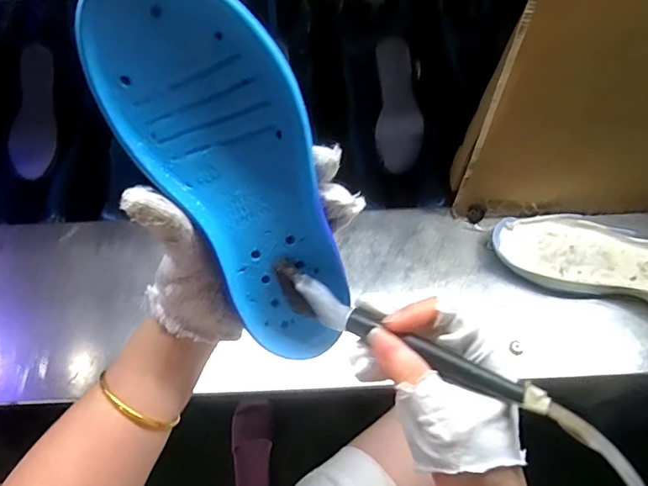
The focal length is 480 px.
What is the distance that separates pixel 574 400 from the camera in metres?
0.58

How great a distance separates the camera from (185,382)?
12.95 inches

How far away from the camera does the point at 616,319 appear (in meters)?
0.60

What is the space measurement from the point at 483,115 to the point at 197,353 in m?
0.38

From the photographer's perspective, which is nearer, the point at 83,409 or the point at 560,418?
the point at 560,418

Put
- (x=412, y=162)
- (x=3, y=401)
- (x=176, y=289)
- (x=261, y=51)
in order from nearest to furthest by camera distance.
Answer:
1. (x=261, y=51)
2. (x=176, y=289)
3. (x=3, y=401)
4. (x=412, y=162)

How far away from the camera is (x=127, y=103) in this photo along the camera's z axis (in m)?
0.23

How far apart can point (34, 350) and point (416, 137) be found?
613 millimetres

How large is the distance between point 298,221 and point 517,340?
0.40 metres

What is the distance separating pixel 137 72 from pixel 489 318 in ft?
1.63

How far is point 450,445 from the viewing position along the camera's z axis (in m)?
0.24

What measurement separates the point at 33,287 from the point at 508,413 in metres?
0.60

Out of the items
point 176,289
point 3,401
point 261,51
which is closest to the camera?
point 261,51

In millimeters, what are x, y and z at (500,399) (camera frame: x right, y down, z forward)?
(93, 83, 257)

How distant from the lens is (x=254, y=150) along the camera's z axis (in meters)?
0.26

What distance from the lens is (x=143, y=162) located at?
0.24 metres

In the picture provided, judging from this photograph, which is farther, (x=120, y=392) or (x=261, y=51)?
(x=120, y=392)

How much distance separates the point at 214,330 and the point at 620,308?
1.729 feet

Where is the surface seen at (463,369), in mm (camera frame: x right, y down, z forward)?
(74, 68, 258)

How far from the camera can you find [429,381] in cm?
24.9

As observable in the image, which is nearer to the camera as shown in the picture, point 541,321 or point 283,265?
point 283,265

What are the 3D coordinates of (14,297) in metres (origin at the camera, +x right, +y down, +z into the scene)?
(-0.399, 0.070, 0.602)

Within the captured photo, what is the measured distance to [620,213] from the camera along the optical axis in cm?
66.6
